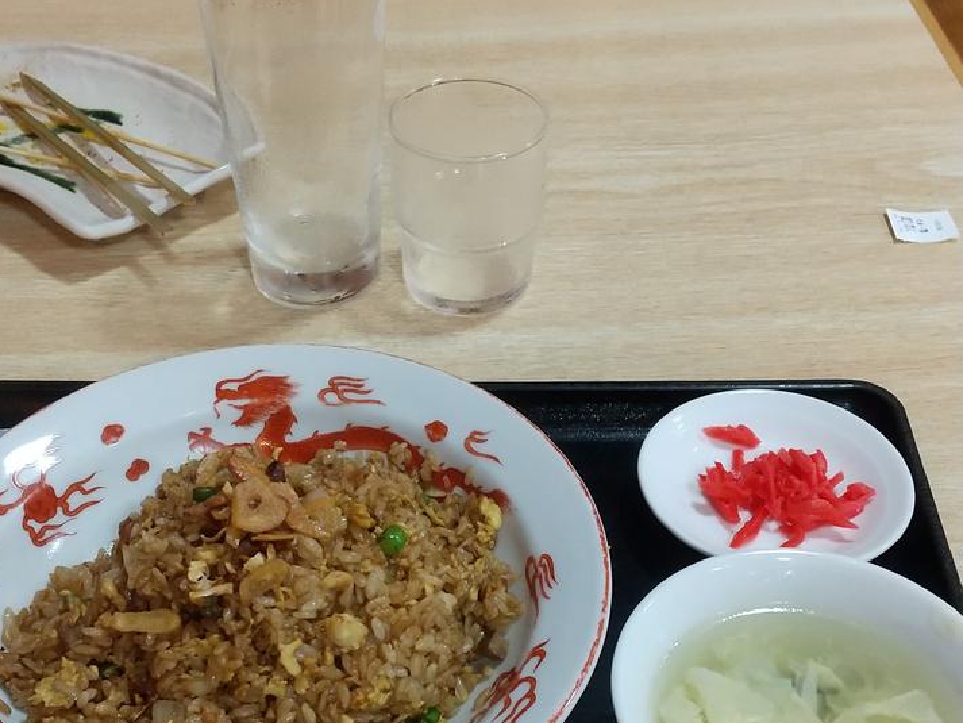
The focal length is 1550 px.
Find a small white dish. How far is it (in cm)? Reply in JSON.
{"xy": [773, 433], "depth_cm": 56.8}
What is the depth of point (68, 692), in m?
0.459
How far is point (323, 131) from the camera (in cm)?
61.4
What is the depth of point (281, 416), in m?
0.535
